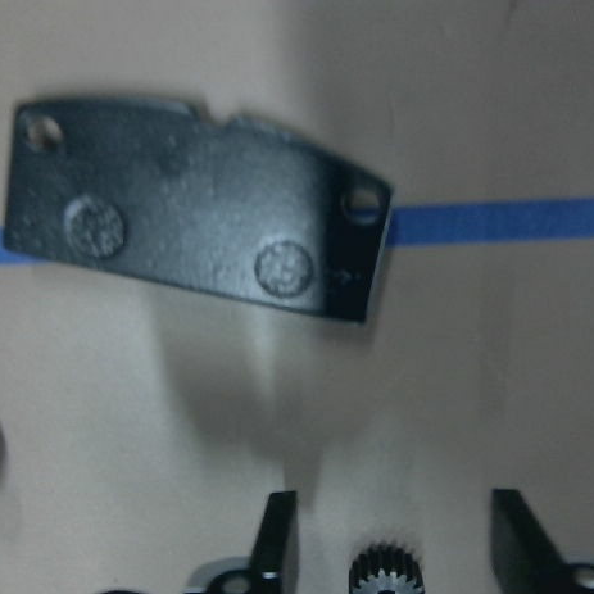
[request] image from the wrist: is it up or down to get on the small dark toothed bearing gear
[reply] down
